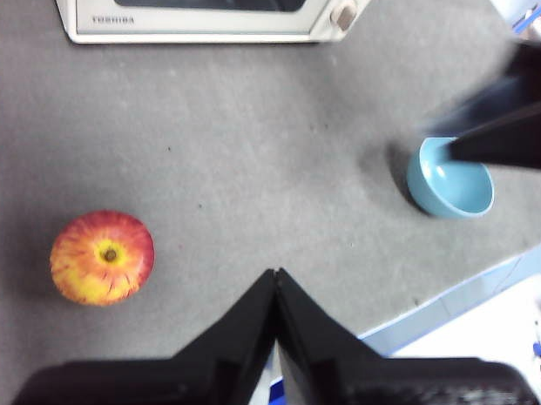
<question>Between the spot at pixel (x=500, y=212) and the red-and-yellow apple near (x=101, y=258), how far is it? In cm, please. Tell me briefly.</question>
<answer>56.3 cm</answer>
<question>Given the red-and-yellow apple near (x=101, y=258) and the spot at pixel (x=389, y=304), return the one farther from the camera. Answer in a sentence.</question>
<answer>The more distant is the spot at pixel (x=389, y=304).</answer>
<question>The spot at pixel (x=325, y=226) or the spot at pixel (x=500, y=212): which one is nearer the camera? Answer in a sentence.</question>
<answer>It looks like the spot at pixel (x=325, y=226) is nearer.</answer>
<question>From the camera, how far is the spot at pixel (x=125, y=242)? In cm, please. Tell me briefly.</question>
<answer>Depth: 30.2 cm.</answer>
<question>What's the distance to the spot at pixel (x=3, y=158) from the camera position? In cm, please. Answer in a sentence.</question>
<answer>The camera is 35.5 cm from the spot at pixel (x=3, y=158).</answer>
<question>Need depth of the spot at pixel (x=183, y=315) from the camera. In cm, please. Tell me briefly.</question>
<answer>Around 36.0 cm.</answer>
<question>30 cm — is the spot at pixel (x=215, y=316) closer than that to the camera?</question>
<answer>No</answer>
